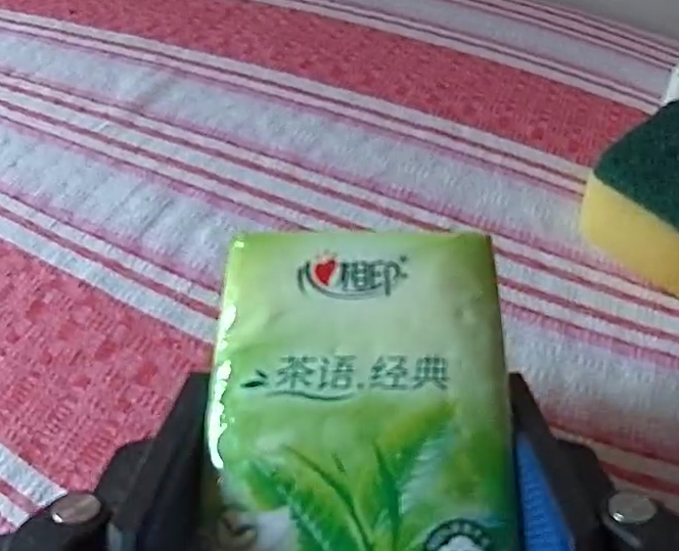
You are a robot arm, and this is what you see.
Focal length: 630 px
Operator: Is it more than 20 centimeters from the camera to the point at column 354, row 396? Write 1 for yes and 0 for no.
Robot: 0
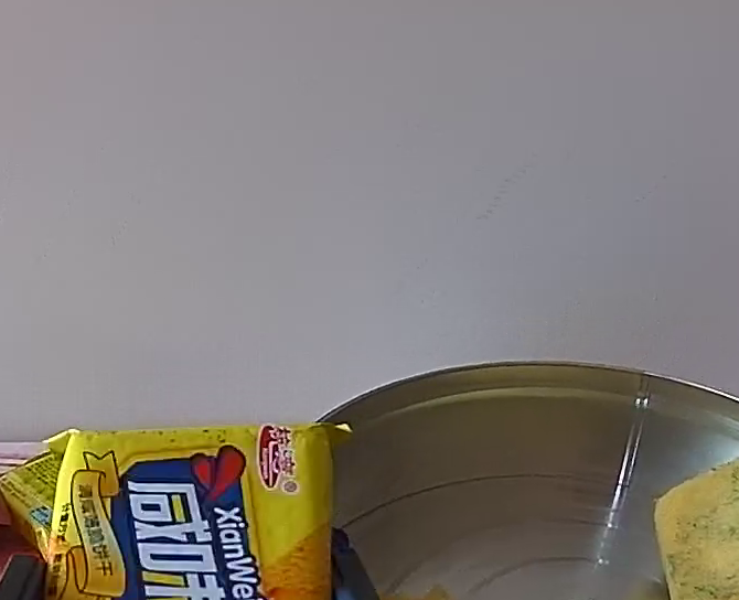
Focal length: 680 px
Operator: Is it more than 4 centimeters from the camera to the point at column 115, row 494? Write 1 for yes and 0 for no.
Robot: 1
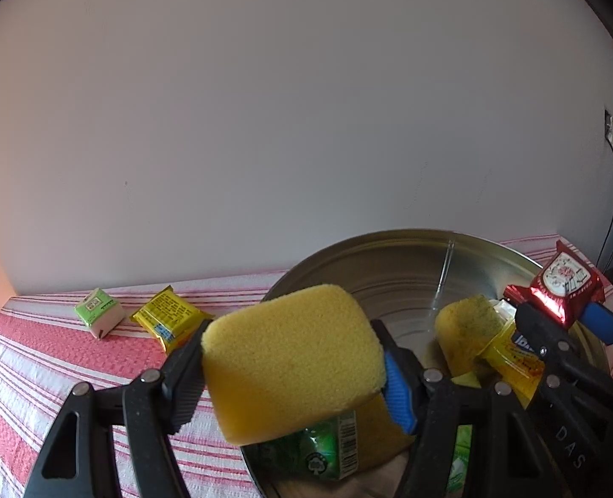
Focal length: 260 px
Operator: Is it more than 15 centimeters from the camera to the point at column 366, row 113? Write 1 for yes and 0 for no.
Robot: 1
